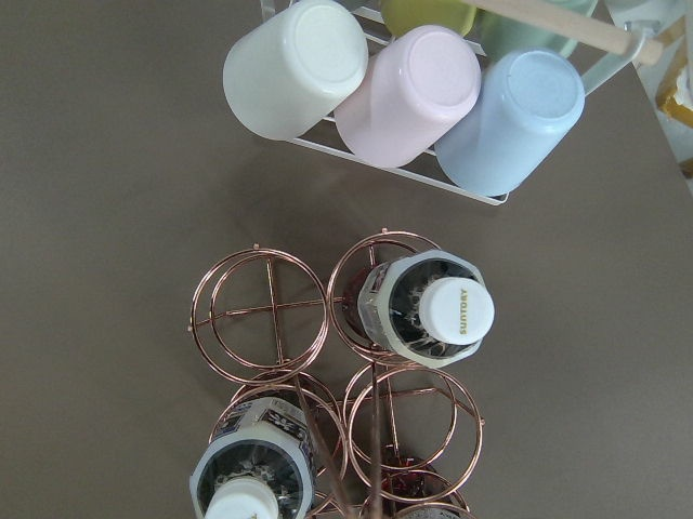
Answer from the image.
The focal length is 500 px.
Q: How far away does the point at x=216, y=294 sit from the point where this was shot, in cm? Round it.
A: 42
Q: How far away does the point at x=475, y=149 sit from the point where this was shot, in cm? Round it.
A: 32
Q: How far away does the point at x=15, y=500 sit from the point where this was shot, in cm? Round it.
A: 41
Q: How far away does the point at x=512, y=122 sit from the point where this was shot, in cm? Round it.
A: 29
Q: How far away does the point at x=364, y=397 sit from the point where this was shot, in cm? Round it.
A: 41
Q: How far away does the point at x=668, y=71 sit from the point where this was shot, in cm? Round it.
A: 48
